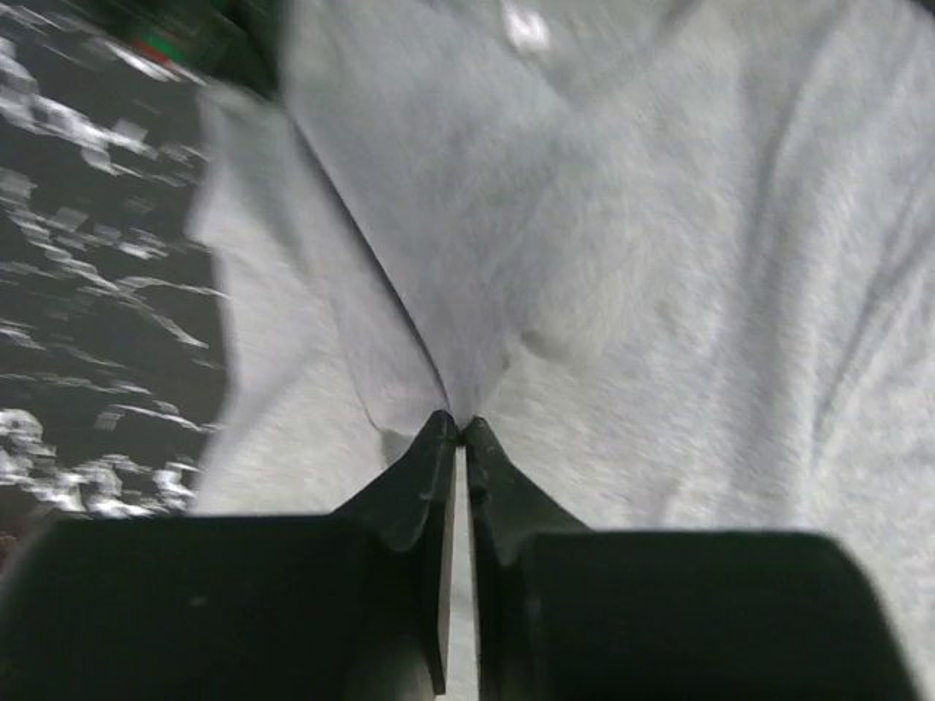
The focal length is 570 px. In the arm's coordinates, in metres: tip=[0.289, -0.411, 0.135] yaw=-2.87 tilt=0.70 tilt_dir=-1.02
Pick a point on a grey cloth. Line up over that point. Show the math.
Grey cloth: pixel (628, 230)
Going straight down, the gripper lands at: (521, 349)
Error right in the image ≈ 0.043 m
Error up in the image ≈ 0.054 m
Image right, in the arm's axes = (cos(yaw), sin(yaw)) = (cos(-2.87), sin(-2.87)) = (-0.963, -0.268)
Image up, in the arm's axes = (-sin(yaw), cos(yaw)) = (0.268, -0.963)
Move = error right * image right + error up * image up = 0.043 * (-0.963, -0.268) + 0.054 * (0.268, -0.963) = (-0.027, -0.064) m
Goal = tip + move = (0.289, -0.411) + (-0.027, -0.064) = (0.262, -0.475) m
Length of the move = sqrt((-0.027)^2 + (-0.064)^2) = 0.069 m
Lined up already (within 0.02 m)? 0.069 >= 0.02, so no
